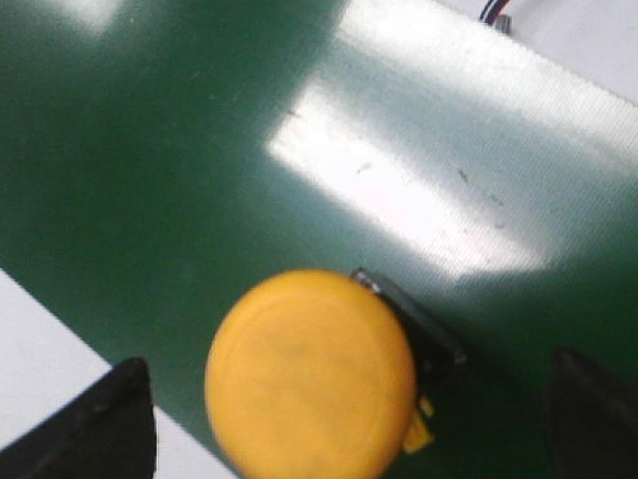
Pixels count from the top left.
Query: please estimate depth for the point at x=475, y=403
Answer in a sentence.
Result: Along the camera's viewing axis, the point at x=475, y=403 is 17.1 centimeters out.
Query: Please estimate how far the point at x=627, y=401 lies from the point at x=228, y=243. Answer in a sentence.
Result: The segment joining the point at x=627, y=401 and the point at x=228, y=243 has a length of 13.2 centimeters.
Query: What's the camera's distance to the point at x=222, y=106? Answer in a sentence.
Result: The depth of the point at x=222, y=106 is 20.4 centimeters.
